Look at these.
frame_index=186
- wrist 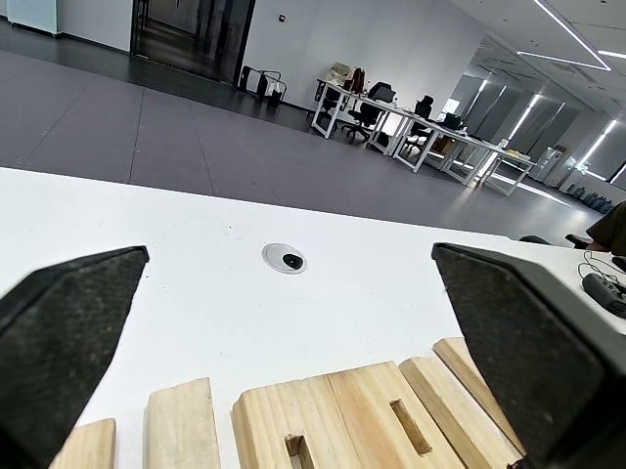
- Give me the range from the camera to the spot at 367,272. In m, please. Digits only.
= 0.425
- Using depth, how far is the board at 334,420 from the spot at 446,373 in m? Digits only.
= 0.146
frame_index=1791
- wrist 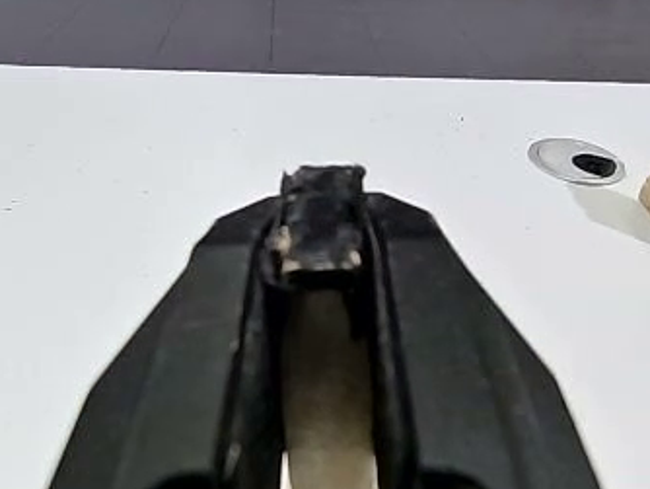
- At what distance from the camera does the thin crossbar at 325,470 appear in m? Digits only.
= 0.085
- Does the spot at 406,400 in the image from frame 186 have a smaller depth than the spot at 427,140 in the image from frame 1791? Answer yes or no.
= yes
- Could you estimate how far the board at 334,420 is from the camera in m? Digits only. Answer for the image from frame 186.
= 0.198
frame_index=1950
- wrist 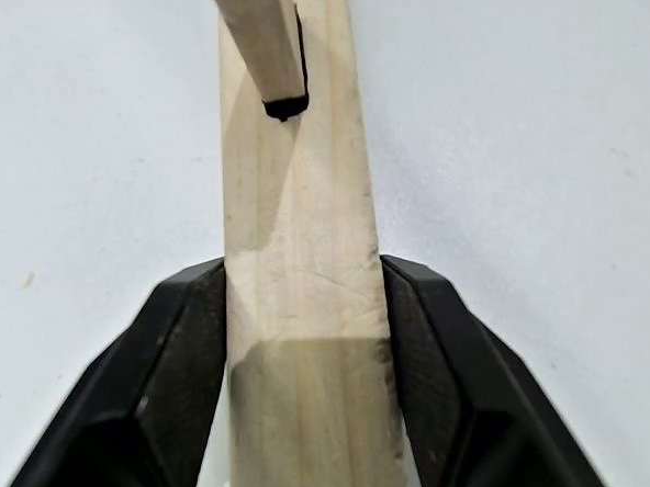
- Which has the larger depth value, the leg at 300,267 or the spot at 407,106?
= spot at 407,106
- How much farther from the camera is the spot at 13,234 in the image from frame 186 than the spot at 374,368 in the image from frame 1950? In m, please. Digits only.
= 0.194
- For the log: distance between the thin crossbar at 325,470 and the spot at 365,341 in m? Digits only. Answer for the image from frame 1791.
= 0.023
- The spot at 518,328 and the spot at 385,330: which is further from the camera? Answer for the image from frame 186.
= spot at 385,330
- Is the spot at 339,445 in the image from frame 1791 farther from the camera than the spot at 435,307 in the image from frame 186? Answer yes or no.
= no
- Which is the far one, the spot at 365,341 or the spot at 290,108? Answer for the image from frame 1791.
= spot at 290,108
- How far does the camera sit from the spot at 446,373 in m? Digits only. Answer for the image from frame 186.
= 0.287
